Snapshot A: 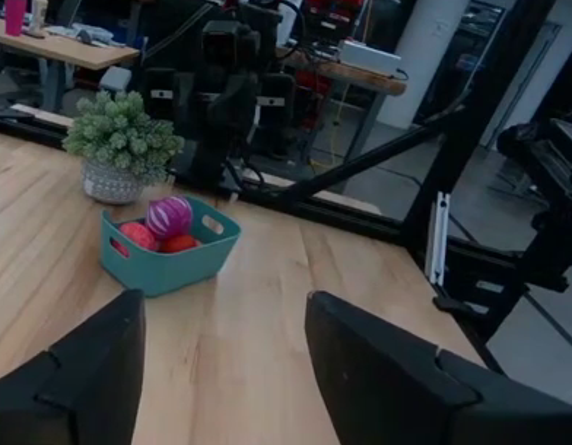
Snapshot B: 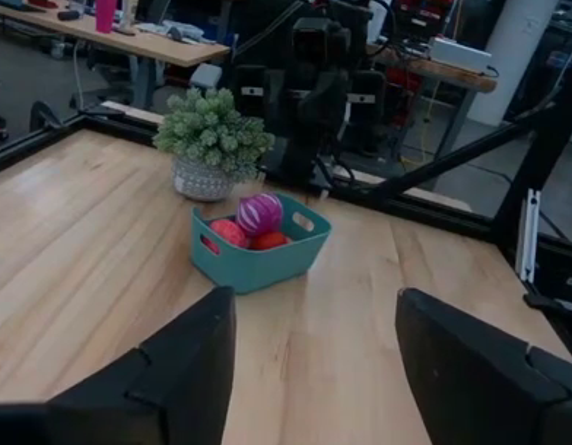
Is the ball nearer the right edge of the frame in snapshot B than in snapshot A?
yes
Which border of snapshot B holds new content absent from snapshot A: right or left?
left
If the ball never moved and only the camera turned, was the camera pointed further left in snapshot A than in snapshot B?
no
